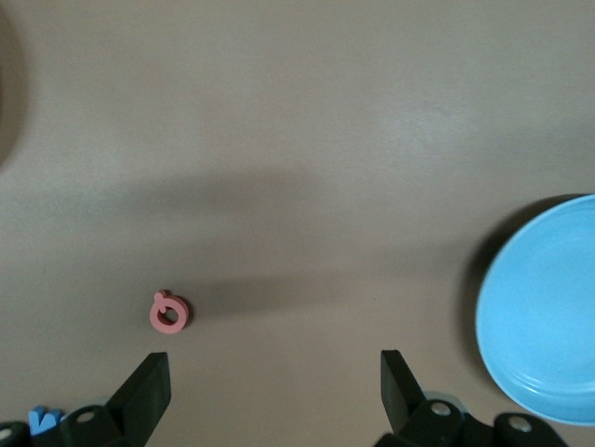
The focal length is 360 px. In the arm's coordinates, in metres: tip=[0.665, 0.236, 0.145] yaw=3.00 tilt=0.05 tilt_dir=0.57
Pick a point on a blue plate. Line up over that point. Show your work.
Blue plate: pixel (549, 318)
Where the gripper would land: (292, 267)
Gap right in the image ≈ 0.223 m
Gap up in the image ≈ -0.046 m
Image right, in the arm's axes = (cos(yaw), sin(yaw)) = (cos(3.00), sin(3.00)) = (-0.990, 0.141)
Image up, in the arm's axes = (-sin(yaw), cos(yaw)) = (-0.141, -0.990)
Move = gap right × image right + gap up × image up = 0.223 × (-0.990, 0.141) + (-0.046) × (-0.141, -0.990) = (-0.214, 0.077) m
Target = tip + move = (0.665, 0.236) + (-0.214, 0.077) = (0.451, 0.313) m
Length of the move = √((-0.214)² + 0.077²) = 0.227 m
Lined up before moving (within 0.02 m)? 0.227 ≥ 0.02, so no
